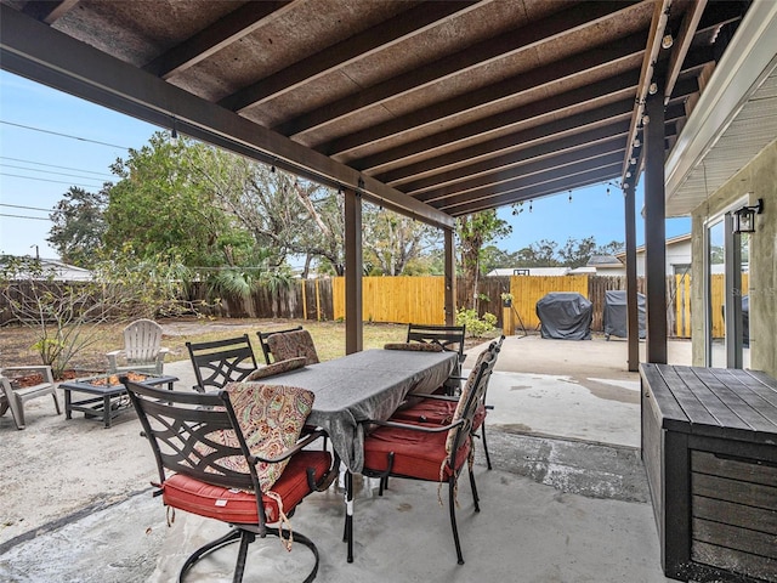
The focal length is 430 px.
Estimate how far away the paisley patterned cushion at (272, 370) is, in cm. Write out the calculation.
Edge pixels: (244, 378), (307, 360)
Real size ≈ 41.0 cm
Apparent size = √((307 - 244)² + (378 - 360)²) = 66 px
Depth = focal length · real size / apparent size = 430 · 41.0 / 66 = 267.1 cm
